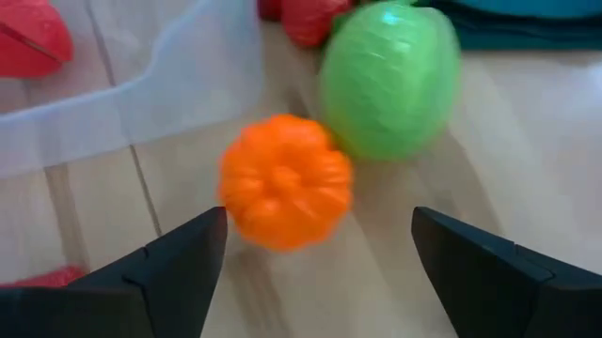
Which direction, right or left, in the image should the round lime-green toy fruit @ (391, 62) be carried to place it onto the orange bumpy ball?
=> left
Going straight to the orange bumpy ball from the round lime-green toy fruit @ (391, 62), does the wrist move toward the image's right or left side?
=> left
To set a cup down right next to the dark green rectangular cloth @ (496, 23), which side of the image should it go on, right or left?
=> right
